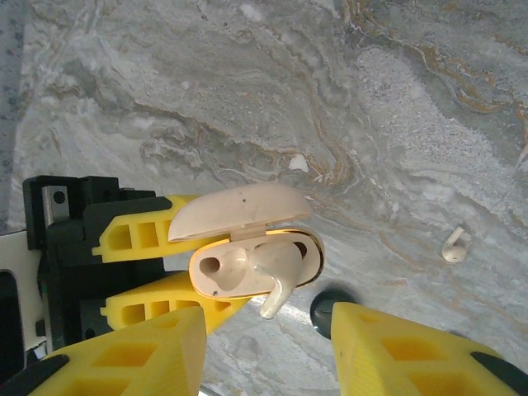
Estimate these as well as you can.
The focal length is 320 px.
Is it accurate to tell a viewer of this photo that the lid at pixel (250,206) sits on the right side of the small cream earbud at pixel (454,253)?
no

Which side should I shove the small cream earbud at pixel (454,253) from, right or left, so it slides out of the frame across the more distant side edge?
right

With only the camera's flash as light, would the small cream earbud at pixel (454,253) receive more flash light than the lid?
no

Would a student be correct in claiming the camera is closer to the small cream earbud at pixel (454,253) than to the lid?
no

